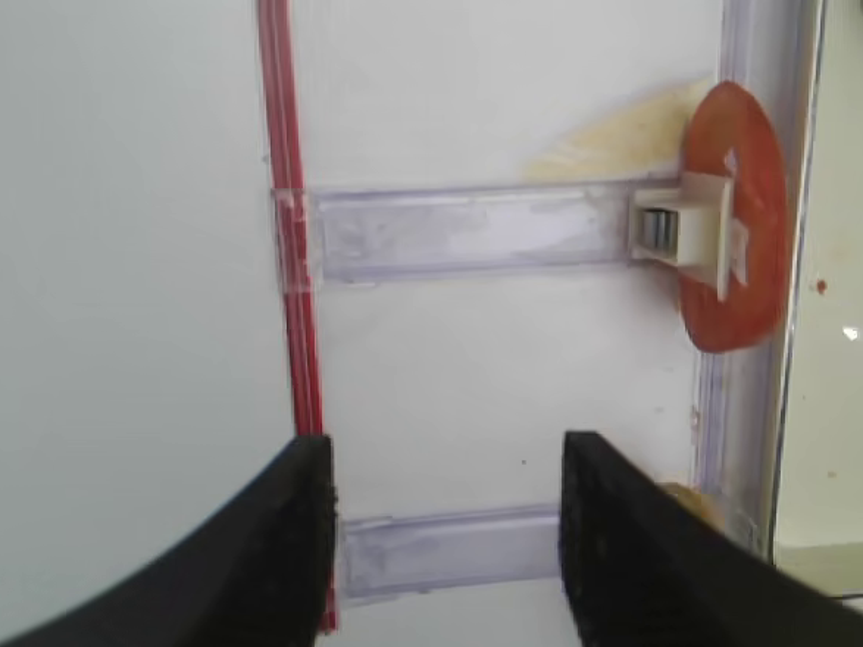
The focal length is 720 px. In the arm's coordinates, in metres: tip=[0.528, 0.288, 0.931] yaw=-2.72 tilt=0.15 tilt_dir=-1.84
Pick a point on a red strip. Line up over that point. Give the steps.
Red strip: pixel (297, 330)
Going straight down, the gripper lands at: (402, 284)
Offset right in the image ≈ -0.040 m
Offset up in the image ≈ -0.017 m
Image right, in the arm's axes = (cos(yaw), sin(yaw)) = (cos(-2.72), sin(-2.72)) = (-0.912, -0.409)
Image up, in the arm's axes = (-sin(yaw), cos(yaw)) = (0.409, -0.912)
Move = offset right × image right + offset up × image up = -0.040 × (-0.912, -0.409) + (-0.017) × (0.409, -0.912) = (0.030, 0.032) m
New position = tip + move = (0.528, 0.288) + (0.030, 0.032) = (0.558, 0.320) m
Distance to move = √(0.030² + 0.032²) = 0.044 m
Lined up already (within 0.02 m)? 0.044 ≥ 0.02, so no
